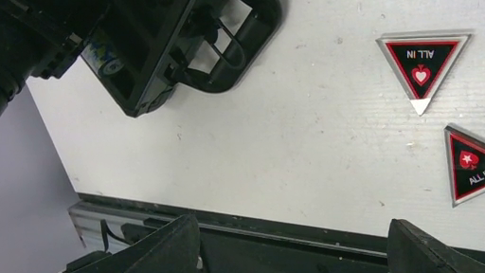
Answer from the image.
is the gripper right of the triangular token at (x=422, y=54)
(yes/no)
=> No
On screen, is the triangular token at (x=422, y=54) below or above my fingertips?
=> Above
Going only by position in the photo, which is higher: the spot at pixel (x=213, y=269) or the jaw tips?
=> The jaw tips
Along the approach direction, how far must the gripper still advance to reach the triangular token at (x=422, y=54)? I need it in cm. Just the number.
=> 18.7
